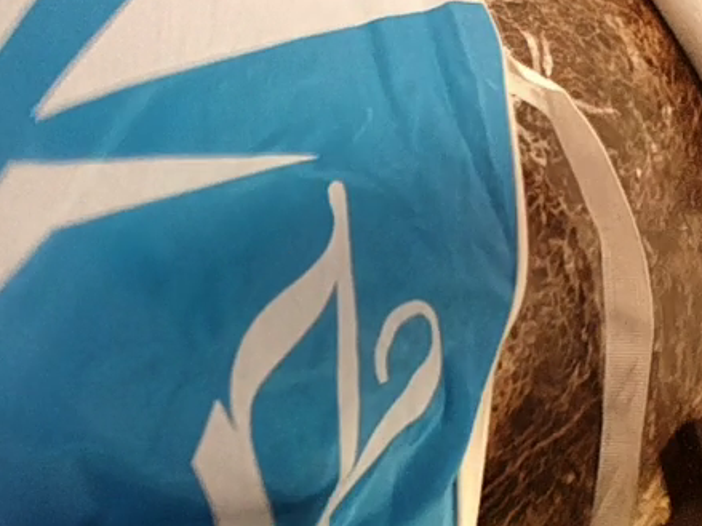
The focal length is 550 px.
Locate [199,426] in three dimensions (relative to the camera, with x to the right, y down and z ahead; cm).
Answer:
(-3.2, 3.5, 11.1)

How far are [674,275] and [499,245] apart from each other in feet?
0.376

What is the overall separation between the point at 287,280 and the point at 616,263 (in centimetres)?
13.4

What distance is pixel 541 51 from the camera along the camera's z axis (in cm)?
19.2

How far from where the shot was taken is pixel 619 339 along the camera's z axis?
0.616 feet

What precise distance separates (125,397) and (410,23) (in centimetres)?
13.1

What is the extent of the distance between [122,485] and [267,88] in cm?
9.8

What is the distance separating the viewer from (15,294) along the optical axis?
95mm

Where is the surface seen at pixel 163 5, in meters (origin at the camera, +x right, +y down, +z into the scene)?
(-0.045, -0.064, 0.120)

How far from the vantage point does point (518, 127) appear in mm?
177

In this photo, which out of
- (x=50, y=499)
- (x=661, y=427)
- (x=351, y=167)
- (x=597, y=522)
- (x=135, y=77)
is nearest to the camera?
(x=50, y=499)

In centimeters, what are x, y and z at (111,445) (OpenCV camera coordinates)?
(-4.9, 3.7, 10.0)

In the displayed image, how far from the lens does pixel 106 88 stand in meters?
0.110

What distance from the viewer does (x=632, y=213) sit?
204mm

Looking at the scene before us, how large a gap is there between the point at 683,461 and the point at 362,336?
0.095 metres

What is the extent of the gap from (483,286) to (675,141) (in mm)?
163

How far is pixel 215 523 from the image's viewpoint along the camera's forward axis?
109 millimetres

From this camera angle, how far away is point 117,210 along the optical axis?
0.108 m

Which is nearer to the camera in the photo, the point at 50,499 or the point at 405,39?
the point at 50,499

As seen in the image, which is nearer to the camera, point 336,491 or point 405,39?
point 336,491

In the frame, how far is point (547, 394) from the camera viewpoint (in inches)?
6.49

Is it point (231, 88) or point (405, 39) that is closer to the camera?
point (231, 88)

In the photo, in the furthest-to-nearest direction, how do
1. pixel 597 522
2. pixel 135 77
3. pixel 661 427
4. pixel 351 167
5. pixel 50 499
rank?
pixel 661 427, pixel 597 522, pixel 351 167, pixel 135 77, pixel 50 499
